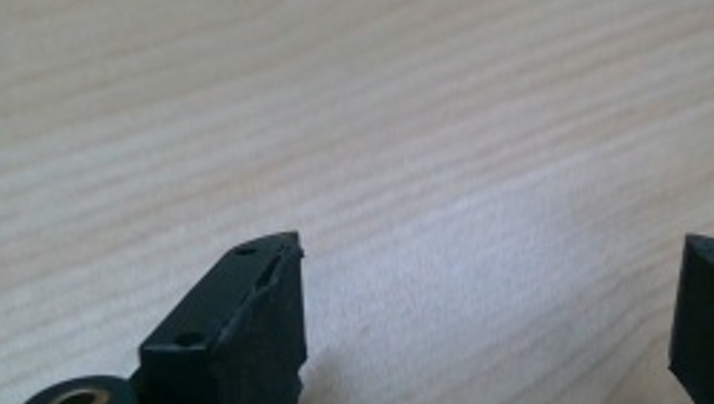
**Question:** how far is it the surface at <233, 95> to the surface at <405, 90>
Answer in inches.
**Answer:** About 1.6 inches.

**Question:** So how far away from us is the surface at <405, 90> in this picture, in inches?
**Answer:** Approximately 5.9 inches.

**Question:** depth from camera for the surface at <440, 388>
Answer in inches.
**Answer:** Estimated at 4.3 inches.

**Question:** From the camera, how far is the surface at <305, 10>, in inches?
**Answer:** That's 6.6 inches.

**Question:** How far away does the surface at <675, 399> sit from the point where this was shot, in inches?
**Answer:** Its depth is about 4.1 inches.

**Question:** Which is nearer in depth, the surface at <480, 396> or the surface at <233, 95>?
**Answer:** The surface at <480, 396>.

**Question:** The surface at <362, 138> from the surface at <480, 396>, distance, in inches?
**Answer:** My estimate is 2.5 inches.

